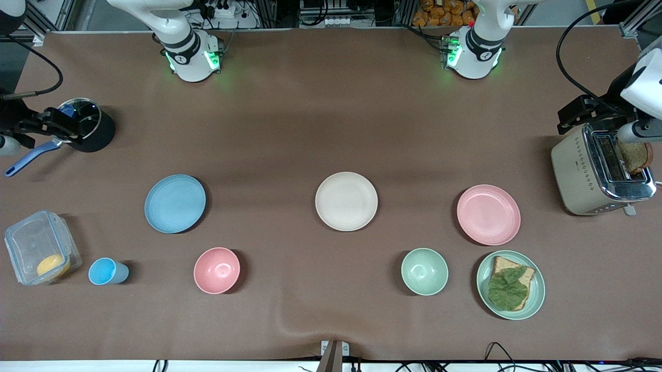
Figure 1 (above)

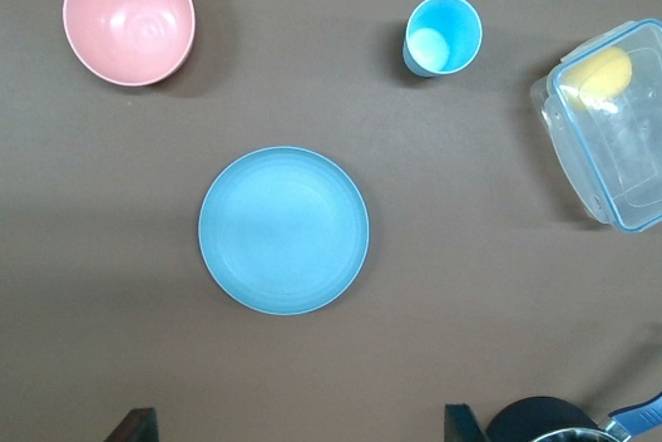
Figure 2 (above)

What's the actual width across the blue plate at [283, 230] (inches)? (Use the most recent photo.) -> Roughly 8.0 inches
